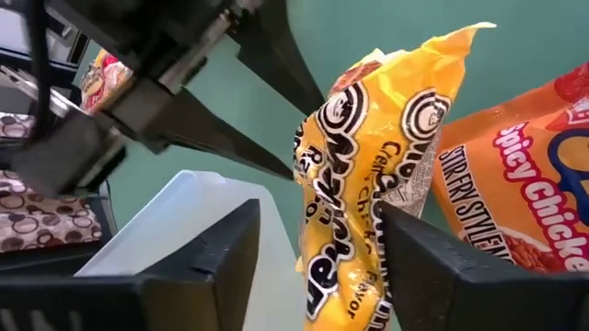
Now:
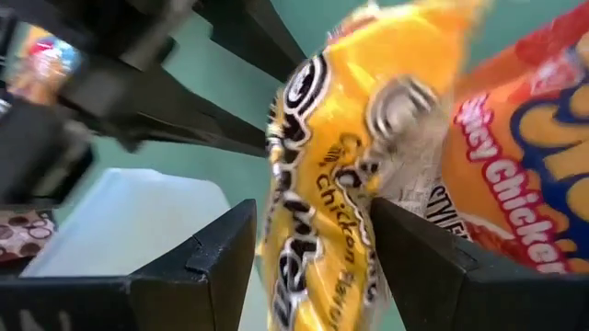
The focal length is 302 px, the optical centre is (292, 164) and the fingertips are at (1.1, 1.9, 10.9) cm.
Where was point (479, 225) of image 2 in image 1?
[517, 238]
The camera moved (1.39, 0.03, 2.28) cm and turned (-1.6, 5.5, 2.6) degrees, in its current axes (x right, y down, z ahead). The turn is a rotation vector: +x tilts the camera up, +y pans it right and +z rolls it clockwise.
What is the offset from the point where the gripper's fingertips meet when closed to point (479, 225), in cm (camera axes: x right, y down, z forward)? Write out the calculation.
Same point in image 1: (517, 238)
Lens distortion: small
With the camera's turn undone = (517, 238) rotated by (1.6, -5.5, -2.6) degrees = (476, 216)
Parallax in y = 216 − 225 = -9 px, too small to triangulate
Depth ≈ 9.6 cm
Right of the camera = (x − centre x) × depth / focal length = (479 − 292) × 9.6 / 302 = 5.9 cm
Down from the camera = (y − centre y) × depth / focal length = (225 − 164) × 9.6 / 302 = 1.9 cm
From the fingertips = (right, down, depth) − fingertips = (5.9, 1.9, 9.6) − (1.1, 1.9, 10.9) = (4.8, 0.0, -1.3) cm
Would closing now pinch that exact spot? maybe
